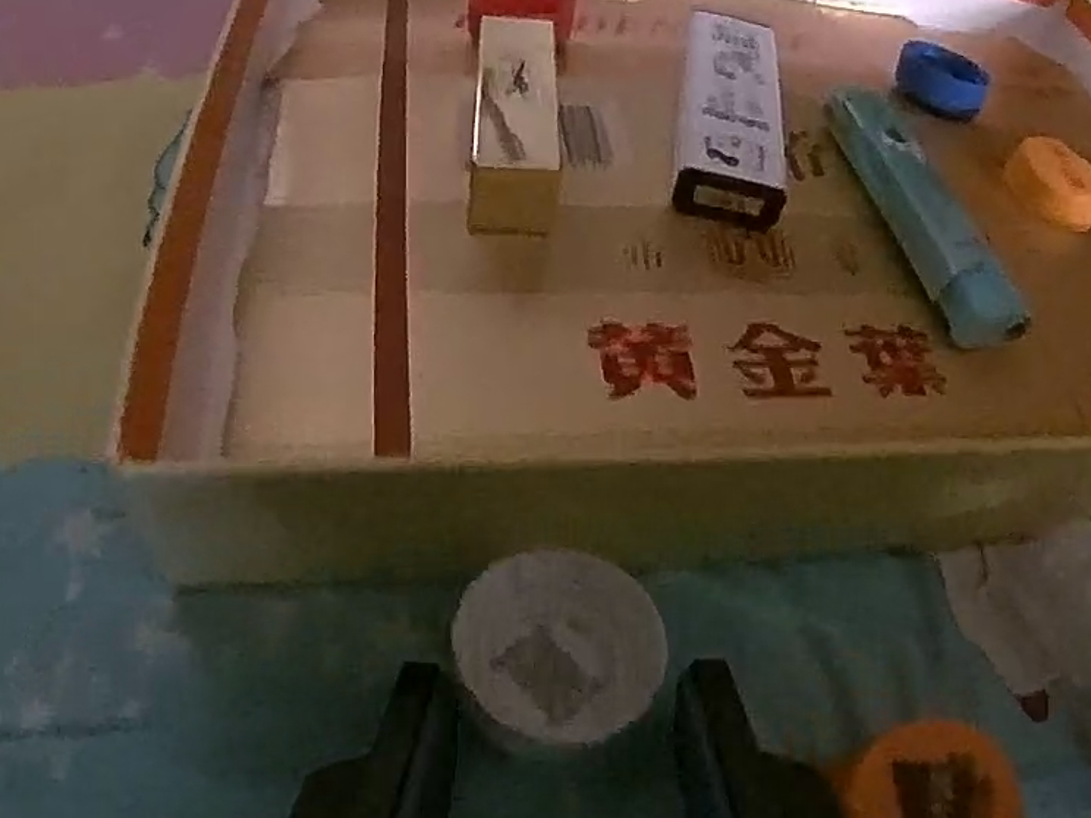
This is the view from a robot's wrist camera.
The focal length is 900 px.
### To bring the white box near (x=730, y=115) to the teal tube, should the robot move it toward the left or the right side of the image?
A. left
B. right
B.

### To land on the cardboard tray near (x=730, y=503), should the teal tube move up or down on screen?
A. up
B. down
B.

### Taking the white box near (x=730, y=115) as the starting point, is the white cap near (x=562, y=657) up or down in the frame?
A. up
B. down
B.

### The location of the gold box near (x=513, y=144): how do I move the white cap near (x=562, y=657) there, using the camera's left/right, up/down and forward/back?
A. left by 0.010m / down by 0.091m / forward by 0.050m
B. left by 0.010m / up by 0.091m / forward by 0.050m
B.

### From the camera's view, to reach the cardboard tray near (x=730, y=503), which way must the white cap near (x=562, y=657) travel horizontally?
A. left
B. right
B.

